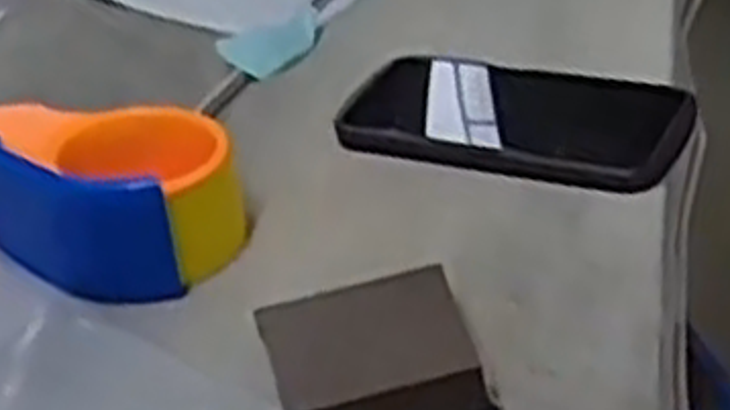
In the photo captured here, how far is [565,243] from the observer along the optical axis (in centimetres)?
60.6

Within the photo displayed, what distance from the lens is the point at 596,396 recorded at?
1.719 ft

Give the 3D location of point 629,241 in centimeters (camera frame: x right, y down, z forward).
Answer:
(11.4, 1.6, 60.9)

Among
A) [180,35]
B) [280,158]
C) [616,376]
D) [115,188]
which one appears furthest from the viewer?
[180,35]

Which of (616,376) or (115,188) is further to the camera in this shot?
(115,188)

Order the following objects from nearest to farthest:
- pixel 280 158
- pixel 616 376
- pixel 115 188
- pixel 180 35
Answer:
pixel 616 376, pixel 115 188, pixel 280 158, pixel 180 35

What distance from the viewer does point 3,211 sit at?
2.083ft

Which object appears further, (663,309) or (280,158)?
(280,158)

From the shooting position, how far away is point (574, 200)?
63.3cm

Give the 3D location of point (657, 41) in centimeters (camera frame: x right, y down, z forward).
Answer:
(17.4, -9.7, 84.1)

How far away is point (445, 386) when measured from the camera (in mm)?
516

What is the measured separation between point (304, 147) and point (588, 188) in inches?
5.58

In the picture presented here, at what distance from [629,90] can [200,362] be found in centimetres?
26.3

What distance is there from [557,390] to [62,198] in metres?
0.226

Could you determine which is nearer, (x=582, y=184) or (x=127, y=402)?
(x=127, y=402)

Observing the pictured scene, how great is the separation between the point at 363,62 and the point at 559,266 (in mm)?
213

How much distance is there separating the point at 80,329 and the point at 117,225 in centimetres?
4.7

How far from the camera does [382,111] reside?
68.5 centimetres

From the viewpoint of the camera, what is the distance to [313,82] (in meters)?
0.747

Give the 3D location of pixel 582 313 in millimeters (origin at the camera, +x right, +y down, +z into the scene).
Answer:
(87, 43, 568)

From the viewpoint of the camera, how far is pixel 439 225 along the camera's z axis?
61.2cm

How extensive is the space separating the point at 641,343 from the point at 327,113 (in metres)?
0.225

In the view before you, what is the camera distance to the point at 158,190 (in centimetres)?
58.8
